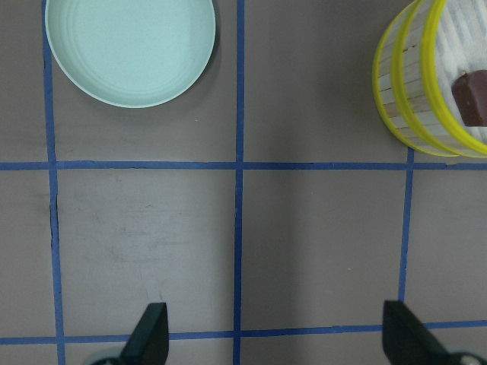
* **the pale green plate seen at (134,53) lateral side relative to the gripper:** left
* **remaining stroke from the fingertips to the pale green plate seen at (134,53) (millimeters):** 305
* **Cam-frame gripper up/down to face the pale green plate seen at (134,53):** up
